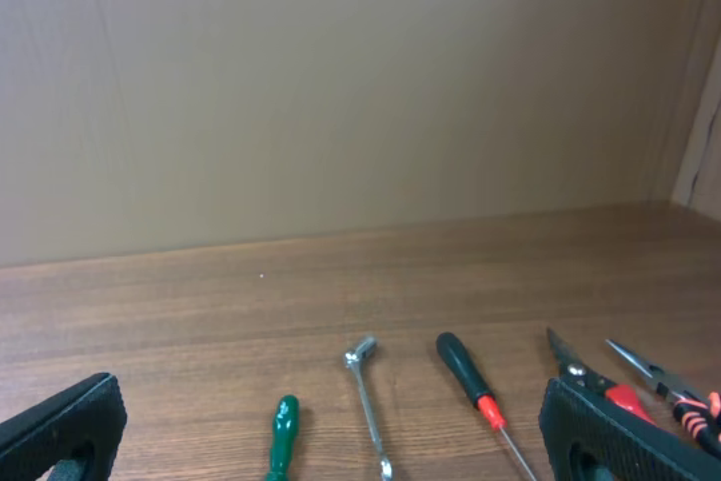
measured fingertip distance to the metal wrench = 29.0 cm
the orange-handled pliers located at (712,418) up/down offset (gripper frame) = down by 15.5 cm
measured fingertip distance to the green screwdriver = 23.9 cm
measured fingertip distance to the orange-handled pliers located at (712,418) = 32.6 cm
